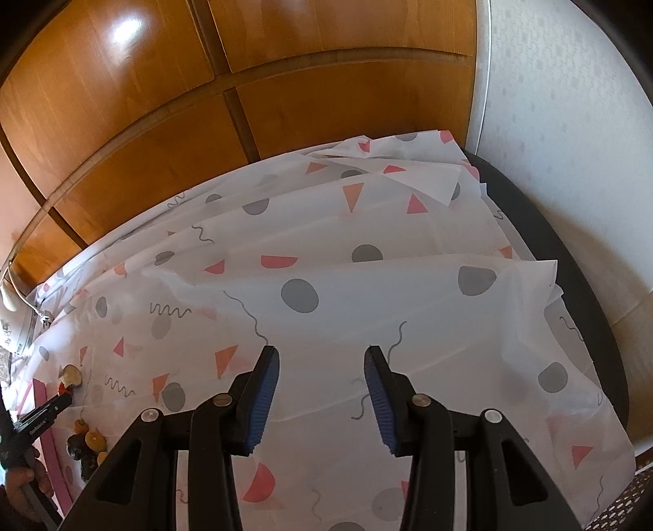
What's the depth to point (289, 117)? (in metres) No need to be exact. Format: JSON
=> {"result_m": 0.29}
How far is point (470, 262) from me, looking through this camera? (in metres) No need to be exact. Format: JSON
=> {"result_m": 0.16}
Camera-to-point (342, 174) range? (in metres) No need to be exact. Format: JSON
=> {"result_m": 0.30}
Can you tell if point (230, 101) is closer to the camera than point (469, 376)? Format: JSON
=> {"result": false}
